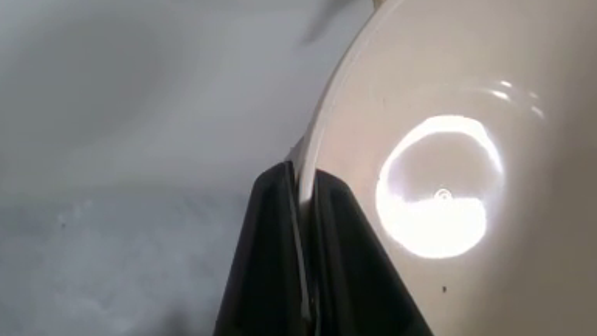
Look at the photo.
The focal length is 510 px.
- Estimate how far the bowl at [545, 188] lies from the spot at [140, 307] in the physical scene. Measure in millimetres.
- 662 mm
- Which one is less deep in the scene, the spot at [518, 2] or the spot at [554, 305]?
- the spot at [518, 2]
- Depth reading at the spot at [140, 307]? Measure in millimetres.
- 721 mm
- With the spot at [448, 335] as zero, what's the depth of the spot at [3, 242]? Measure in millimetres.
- 515 mm
